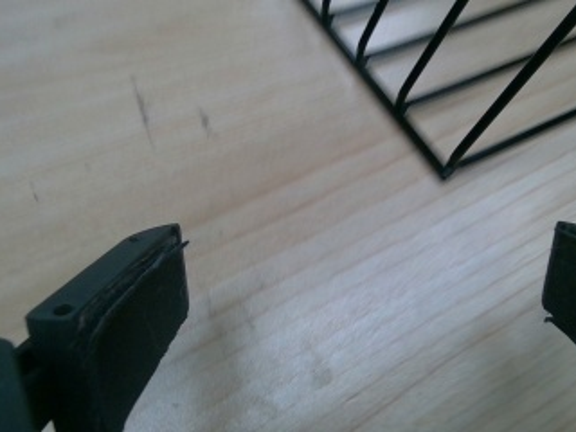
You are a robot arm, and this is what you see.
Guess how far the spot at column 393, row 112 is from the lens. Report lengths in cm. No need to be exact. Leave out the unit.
15

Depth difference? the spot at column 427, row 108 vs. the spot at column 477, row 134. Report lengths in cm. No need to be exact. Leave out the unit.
3

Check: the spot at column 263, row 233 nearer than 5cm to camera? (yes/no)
no

